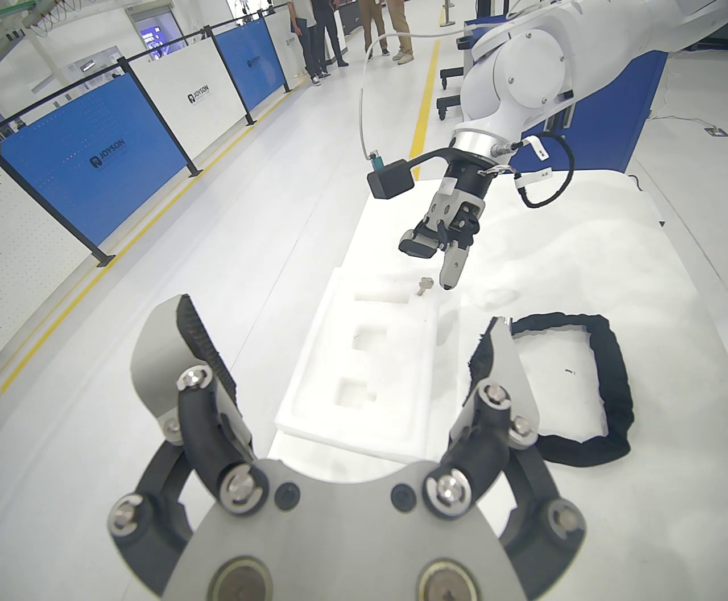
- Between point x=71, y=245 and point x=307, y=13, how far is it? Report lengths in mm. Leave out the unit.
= 4592
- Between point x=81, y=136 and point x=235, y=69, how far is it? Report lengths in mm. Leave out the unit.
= 2420
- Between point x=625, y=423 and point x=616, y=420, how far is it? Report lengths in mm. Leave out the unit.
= 10
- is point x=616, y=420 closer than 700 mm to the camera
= yep
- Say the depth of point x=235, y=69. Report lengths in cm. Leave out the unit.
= 351.7
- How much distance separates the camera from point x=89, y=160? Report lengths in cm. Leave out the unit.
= 213.9
